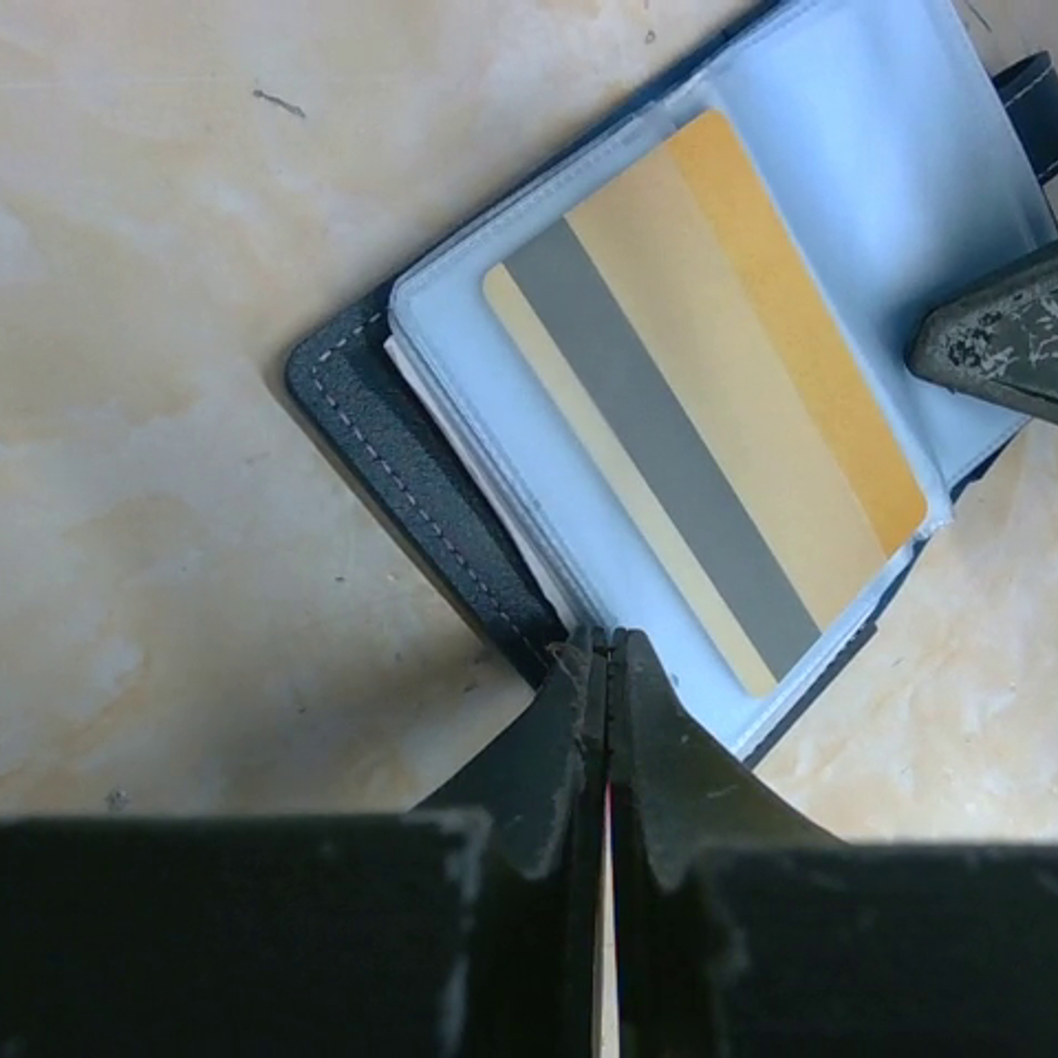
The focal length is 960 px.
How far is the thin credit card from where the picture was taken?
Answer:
151 millimeters
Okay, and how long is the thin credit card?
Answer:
84 millimeters
